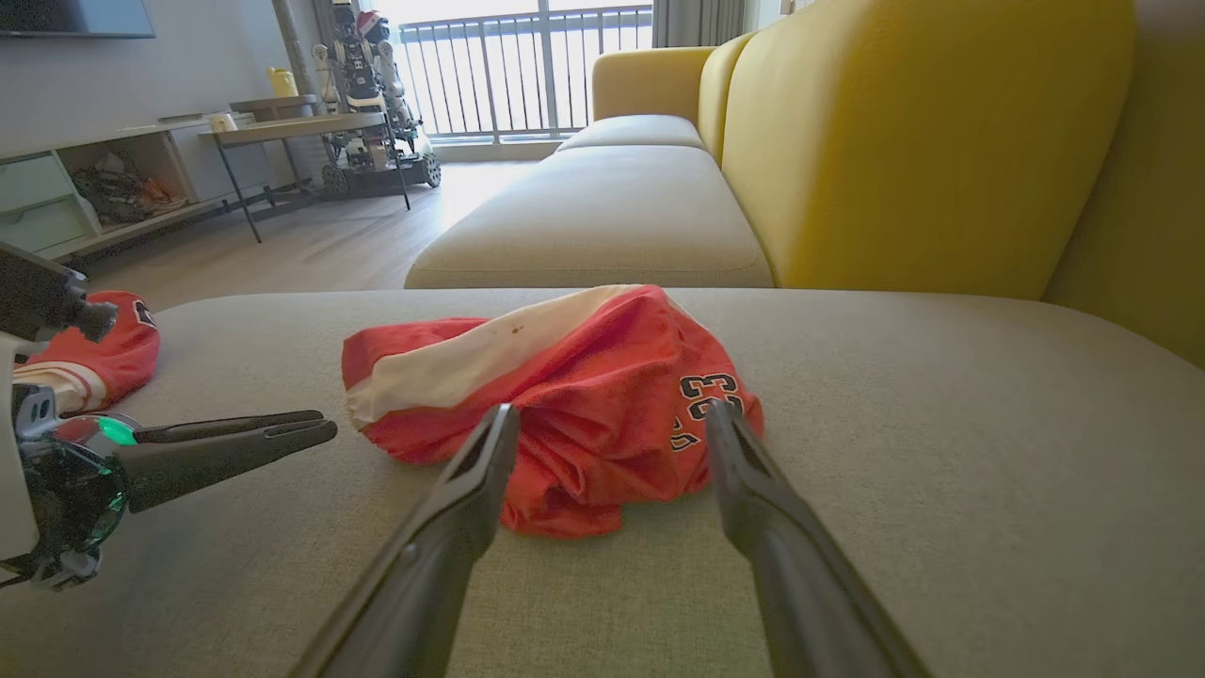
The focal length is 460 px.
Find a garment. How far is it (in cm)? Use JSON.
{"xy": [565, 395], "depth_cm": 20.0}
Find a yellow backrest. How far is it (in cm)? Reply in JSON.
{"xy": [923, 133], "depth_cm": 50.7}
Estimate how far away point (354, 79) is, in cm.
258.0
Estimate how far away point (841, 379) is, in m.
0.319
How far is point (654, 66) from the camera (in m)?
2.543
